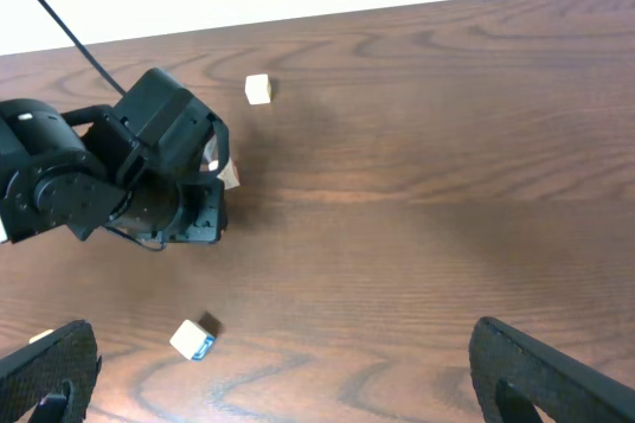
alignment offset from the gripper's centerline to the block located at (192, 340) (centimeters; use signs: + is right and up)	[-9.2, -22.7]
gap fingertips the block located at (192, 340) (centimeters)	34.3
